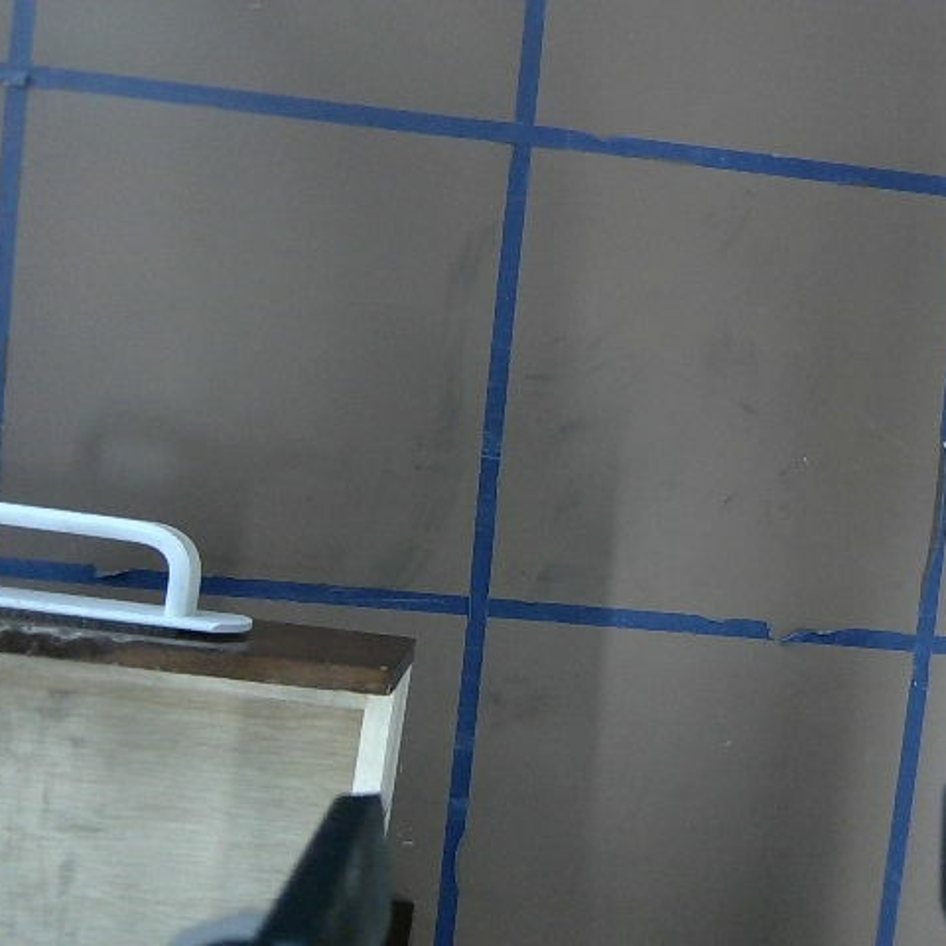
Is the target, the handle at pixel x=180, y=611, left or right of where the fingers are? Left.
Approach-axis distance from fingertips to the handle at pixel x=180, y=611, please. 15.6 centimeters.
